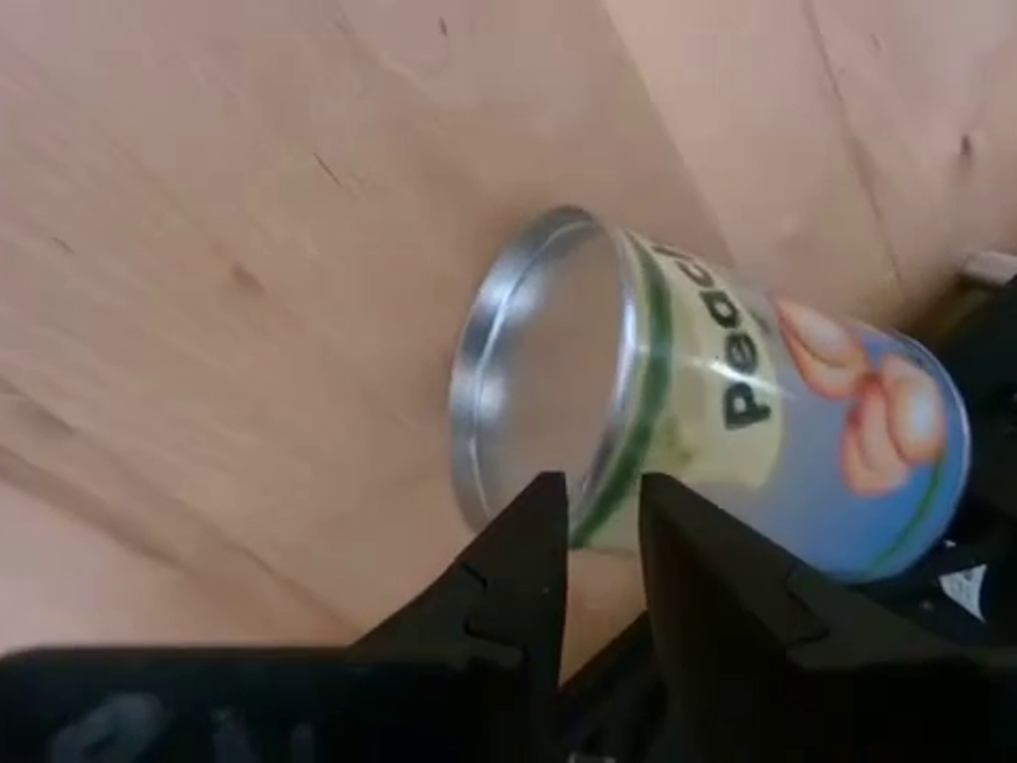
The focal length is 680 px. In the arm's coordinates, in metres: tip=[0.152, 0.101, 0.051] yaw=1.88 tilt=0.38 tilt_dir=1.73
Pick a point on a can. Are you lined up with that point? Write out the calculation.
Can: pixel (640, 367)
Spot straight below the gripper: (516, 386)
Error right in the picture ≈ 0.007 m
Error up in the picture ≈ 0.020 m
Picture right, in the arm's axes = (cos(yaw), sin(yaw)) = (cos(1.88), sin(1.88)) = (-0.304, 0.953)
Picture up, in the arm's axes = (-sin(yaw), cos(yaw)) = (-0.953, -0.304)
Move = error right × picture right + error up × picture up = 0.007 × (-0.304, 0.953) + 0.020 × (-0.953, -0.304) = (-0.021, 0.001) m
Goal = tip + move = (0.152, 0.101) + (-0.021, 0.001) = (0.131, 0.102) m
Length of the move = √((-0.021)² + 0.001²) = 0.021 m
Lined up (within 0.02 m)? 0.021 ≥ 0.02, so no
